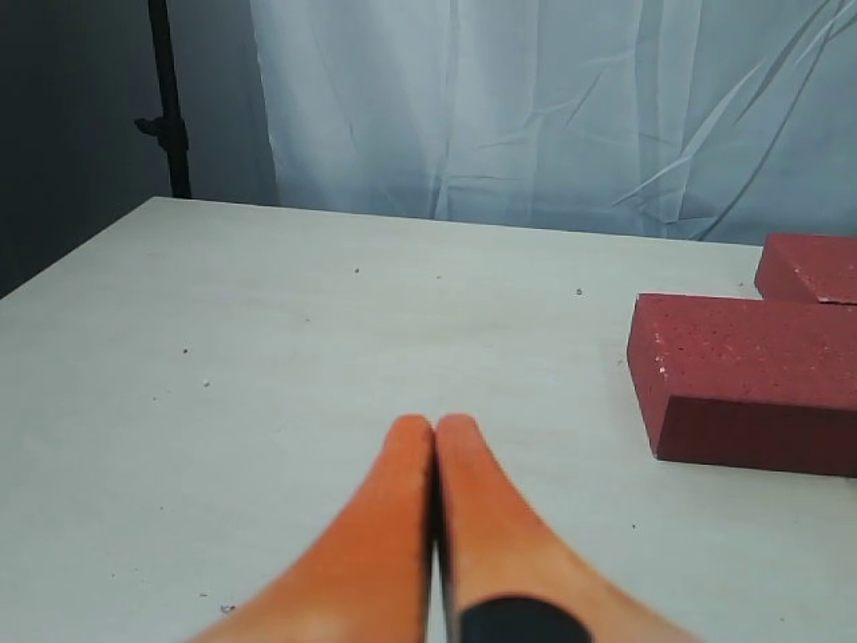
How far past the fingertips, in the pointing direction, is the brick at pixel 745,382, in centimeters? 23.7 centimeters.
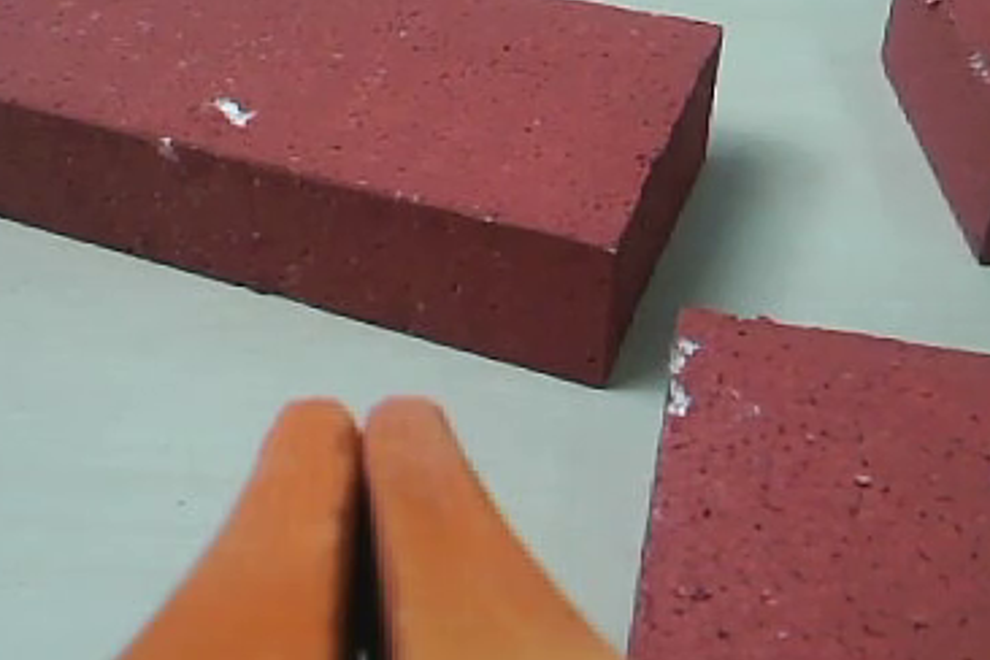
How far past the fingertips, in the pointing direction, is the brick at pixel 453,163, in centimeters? 23.7 centimeters.
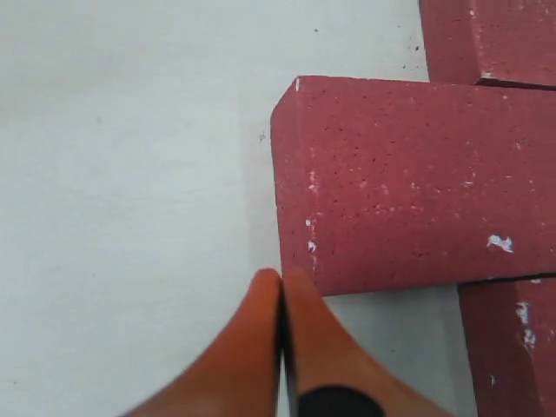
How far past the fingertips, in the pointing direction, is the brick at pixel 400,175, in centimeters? 12.5 centimeters.
